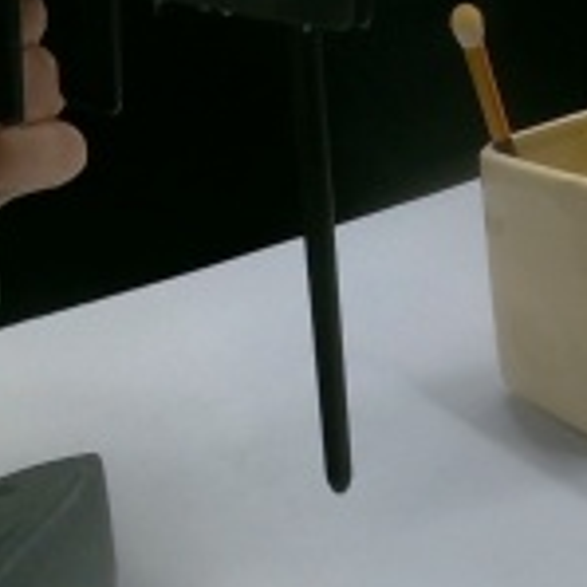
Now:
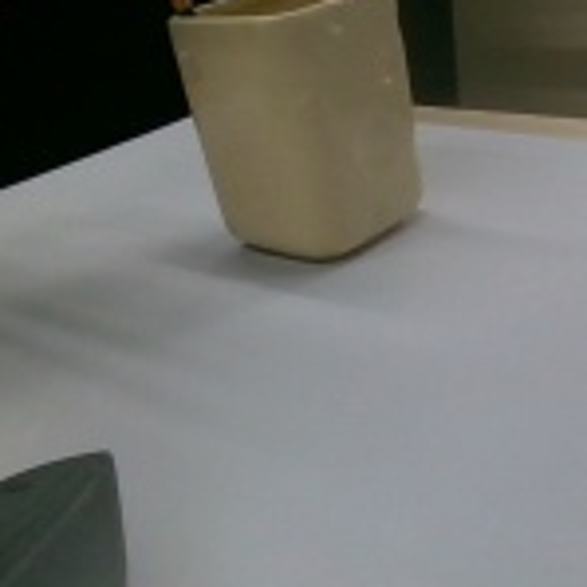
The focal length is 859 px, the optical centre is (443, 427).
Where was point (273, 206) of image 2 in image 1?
[561, 374]
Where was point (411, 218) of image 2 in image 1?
out of view
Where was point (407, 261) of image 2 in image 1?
out of view
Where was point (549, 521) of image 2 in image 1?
out of view
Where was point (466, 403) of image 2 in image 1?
out of view
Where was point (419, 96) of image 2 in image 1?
out of view
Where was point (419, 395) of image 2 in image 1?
out of view
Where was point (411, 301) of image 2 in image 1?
out of view
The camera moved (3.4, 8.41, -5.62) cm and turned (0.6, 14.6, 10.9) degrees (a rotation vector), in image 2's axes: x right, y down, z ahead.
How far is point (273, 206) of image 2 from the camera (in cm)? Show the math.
Same point in image 1: (561, 374)
Lens distortion: small
Corrected for the turn = (561, 374) rotated by (-0.6, -14.6, -10.9) degrees = (331, 383)
Disparity in y = 383 − 206 = 177 px
Pixels from centre = 383 − 427 = -44 px
Depth = (focal length × move down − pixels from centre × move ahead) ÷ disparity = (859 × 8.41 − (-44) × (-5.62)) ÷ 177 = (7224.19 − 247.28) ÷ 177 = 6976.91 ÷ 177 = 39.4 cm
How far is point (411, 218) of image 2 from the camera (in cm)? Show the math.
Same point in image 1: out of view, so can't triangulate
Estimated depth ≈ 43.9 cm
